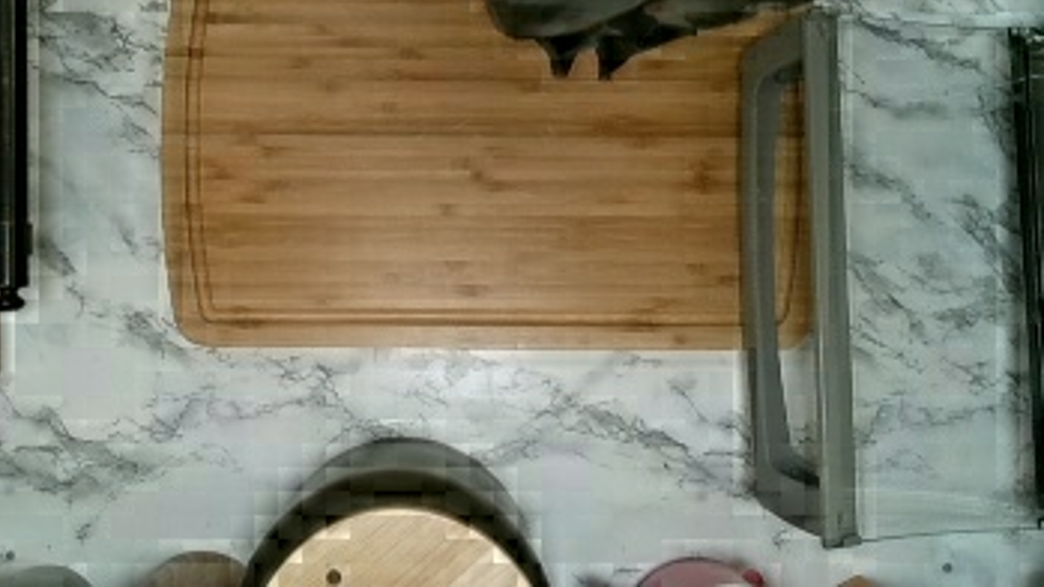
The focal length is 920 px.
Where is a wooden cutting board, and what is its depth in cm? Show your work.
Location: (450, 124)
Edges: (162, 120), (737, 124)
Apparent size = √((737 − 162)² + (124 − 120)²) = 575 px
Real size ≈ 37.0 cm
Distance from the camera = focal length × real size / apparent size = 920 × 37.0 / 575 = 59.2 cm
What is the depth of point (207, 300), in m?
0.59
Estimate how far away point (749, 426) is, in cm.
58.8
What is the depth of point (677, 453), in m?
0.59
